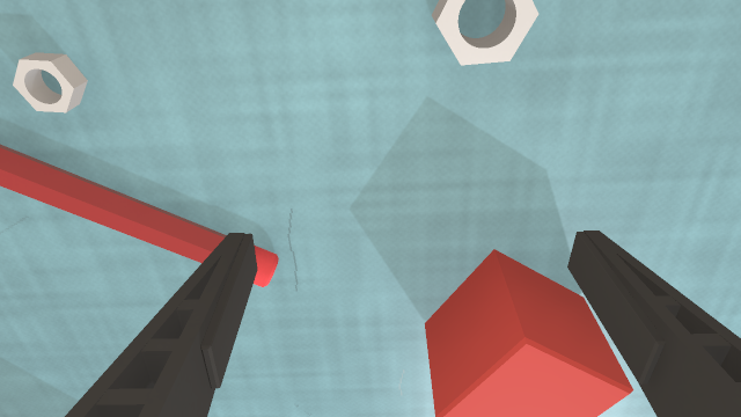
how to center the jaws on the cube? left or right, up or down, how much
Give it in centimetres. A rough figure will do. right by 3 cm; down by 3 cm
how to center the jaws on the nut at [41, 92]? left or right, up or down, how much
Give it in centimetres. A rough figure will do. left by 9 cm; up by 2 cm
how to center the jaws on the point at [476, 50]? left or right, up or down, how much
Give it in centimetres. A rough figure will do. right by 2 cm; up by 3 cm
